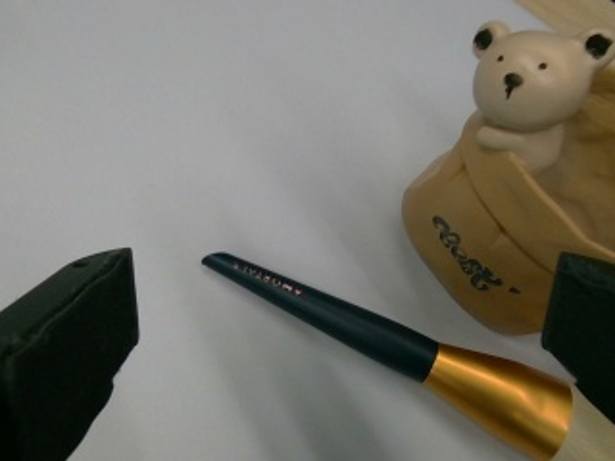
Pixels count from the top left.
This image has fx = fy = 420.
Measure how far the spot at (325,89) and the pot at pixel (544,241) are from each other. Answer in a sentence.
Taking depth into account, the spot at (325,89) and the pot at pixel (544,241) are 14.9 cm apart.

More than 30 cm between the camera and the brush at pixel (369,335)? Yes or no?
No.

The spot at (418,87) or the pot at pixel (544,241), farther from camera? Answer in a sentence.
Of the spot at (418,87) and the pot at pixel (544,241), the one sitting further away is the spot at (418,87).

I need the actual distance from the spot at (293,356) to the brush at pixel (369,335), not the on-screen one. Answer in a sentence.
The brush at pixel (369,335) lies at a distance from the spot at (293,356) of about 3.2 cm.

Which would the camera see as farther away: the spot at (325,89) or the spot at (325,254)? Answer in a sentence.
Between the spot at (325,89) and the spot at (325,254), the more distant from the lens is the spot at (325,89).

